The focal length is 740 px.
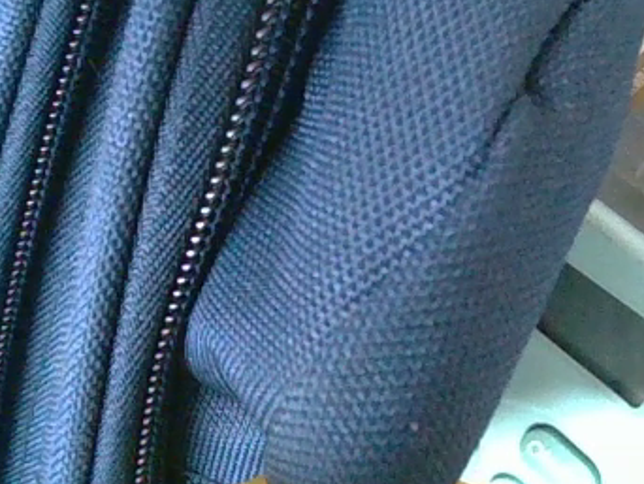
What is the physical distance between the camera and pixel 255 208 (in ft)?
0.250

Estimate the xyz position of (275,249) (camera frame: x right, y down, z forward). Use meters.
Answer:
(-0.005, 0.001, 0.073)

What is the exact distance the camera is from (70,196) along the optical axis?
0.083m

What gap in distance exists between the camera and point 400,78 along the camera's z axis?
6.5 cm

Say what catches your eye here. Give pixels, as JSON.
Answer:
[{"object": "pale gadget", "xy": [611, 364]}]

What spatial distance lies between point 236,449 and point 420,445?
28mm

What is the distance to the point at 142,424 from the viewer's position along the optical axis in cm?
8.3

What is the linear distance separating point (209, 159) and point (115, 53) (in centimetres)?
1.7

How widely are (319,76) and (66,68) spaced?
2.7 centimetres

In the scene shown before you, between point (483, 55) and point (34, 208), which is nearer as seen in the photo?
point (483, 55)

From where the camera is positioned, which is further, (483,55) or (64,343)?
(64,343)

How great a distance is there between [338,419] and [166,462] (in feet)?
0.108

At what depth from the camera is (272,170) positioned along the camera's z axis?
0.076 m

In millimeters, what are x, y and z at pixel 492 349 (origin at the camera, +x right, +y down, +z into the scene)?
(15, 9, 64)

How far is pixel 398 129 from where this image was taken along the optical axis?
0.065m

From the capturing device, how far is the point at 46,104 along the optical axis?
7.9cm

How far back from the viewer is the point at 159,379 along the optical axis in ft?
0.267

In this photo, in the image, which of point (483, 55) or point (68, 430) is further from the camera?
point (68, 430)
